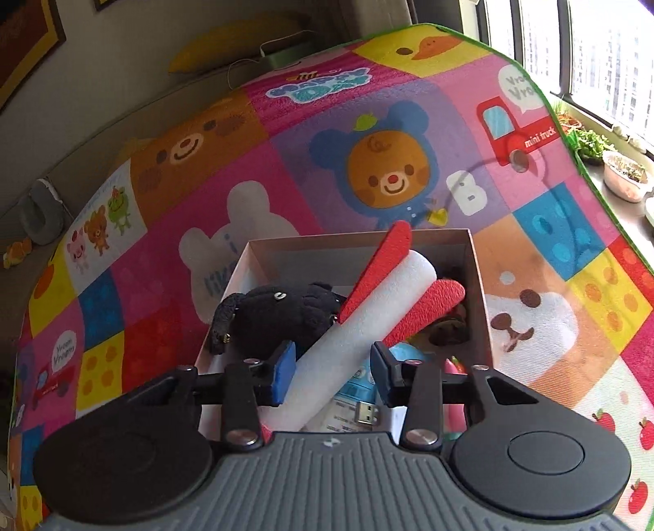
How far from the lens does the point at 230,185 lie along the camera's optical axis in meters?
0.314

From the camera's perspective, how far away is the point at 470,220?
0.302 meters

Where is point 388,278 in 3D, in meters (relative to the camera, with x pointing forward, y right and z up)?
(0.149, 0.029, -0.002)

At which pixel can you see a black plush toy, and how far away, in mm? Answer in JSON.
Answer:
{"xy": [278, 315], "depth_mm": 210}

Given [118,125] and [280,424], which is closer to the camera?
[280,424]

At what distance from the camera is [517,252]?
0.919ft

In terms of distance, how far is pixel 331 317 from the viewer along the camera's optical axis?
0.673 ft

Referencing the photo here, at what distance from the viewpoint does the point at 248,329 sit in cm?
21.0

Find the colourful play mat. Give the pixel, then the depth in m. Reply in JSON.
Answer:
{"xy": [368, 172], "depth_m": 0.299}

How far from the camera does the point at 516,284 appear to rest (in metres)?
0.261

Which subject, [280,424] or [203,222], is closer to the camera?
[280,424]

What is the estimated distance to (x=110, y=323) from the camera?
34.6 cm

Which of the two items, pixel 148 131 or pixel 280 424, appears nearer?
pixel 280 424

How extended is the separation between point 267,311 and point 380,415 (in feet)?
0.346

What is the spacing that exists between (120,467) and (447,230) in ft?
0.808

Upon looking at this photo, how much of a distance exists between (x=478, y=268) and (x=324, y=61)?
0.429 metres

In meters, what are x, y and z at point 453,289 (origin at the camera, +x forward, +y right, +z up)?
(0.153, 0.065, -0.008)

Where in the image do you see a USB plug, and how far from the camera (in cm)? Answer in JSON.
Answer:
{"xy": [366, 413], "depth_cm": 16.0}

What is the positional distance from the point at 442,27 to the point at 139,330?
635 millimetres

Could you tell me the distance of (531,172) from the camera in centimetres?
29.0
